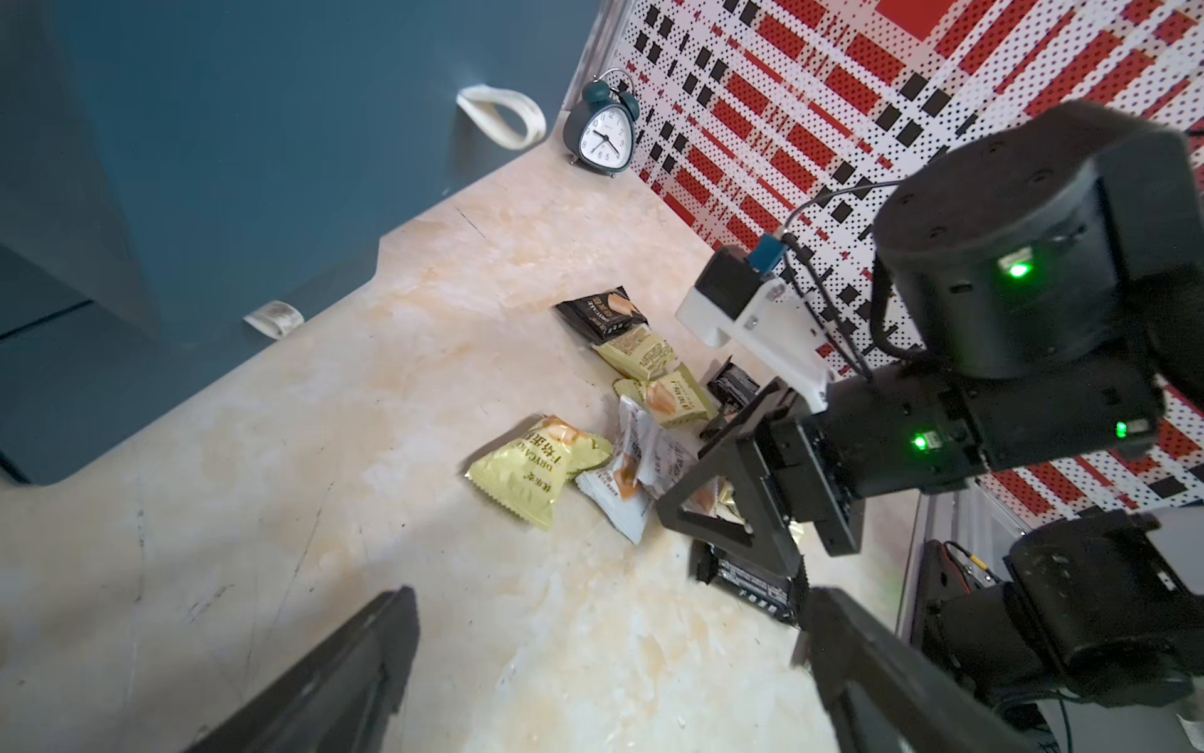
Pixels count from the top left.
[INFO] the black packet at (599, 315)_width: 4 cm
